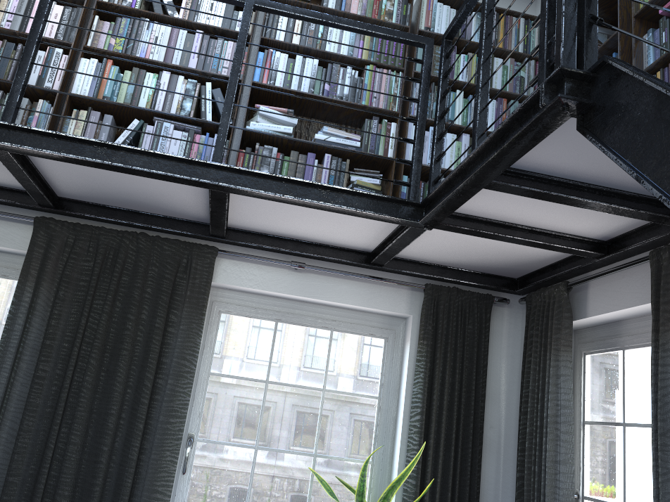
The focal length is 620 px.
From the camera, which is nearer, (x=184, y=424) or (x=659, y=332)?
(x=659, y=332)

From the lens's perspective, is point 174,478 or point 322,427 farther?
point 322,427

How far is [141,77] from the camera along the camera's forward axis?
3.30m

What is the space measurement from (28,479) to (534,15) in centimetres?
406

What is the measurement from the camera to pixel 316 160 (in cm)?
337

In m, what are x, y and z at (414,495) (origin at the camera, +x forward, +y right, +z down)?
(3.19, 0.40, 1.23)

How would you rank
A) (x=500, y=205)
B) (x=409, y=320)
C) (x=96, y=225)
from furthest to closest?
(x=409, y=320) → (x=96, y=225) → (x=500, y=205)

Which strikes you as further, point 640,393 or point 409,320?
point 409,320

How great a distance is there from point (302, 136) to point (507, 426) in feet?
6.61

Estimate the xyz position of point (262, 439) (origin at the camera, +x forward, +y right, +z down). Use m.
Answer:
(3.38, -0.39, 1.01)

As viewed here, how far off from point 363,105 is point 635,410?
6.69 ft

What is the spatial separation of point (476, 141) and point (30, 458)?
246 centimetres

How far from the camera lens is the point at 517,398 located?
3.54 m

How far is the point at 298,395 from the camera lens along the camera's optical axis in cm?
347

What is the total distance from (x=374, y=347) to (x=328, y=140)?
1209 millimetres

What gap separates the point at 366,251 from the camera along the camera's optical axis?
3.49 meters

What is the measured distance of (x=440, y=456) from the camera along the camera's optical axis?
10.7 ft

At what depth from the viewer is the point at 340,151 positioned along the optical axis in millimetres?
3419

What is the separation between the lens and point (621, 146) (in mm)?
1427

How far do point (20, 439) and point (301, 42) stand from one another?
2500mm

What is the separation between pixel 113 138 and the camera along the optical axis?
332 centimetres

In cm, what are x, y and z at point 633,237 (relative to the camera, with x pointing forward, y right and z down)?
(264, 127, -6)

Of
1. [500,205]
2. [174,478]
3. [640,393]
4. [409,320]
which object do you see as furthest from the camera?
[409,320]
